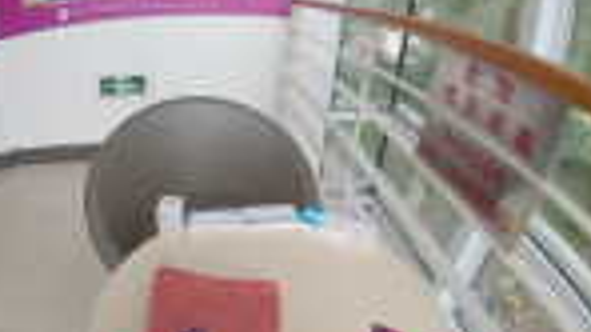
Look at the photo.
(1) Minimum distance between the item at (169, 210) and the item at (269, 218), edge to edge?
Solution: 5.3 inches.
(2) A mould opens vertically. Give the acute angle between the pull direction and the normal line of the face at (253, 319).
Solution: 8°.
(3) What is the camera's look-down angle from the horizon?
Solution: 28°.
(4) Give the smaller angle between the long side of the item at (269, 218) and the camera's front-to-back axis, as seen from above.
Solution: 74°.
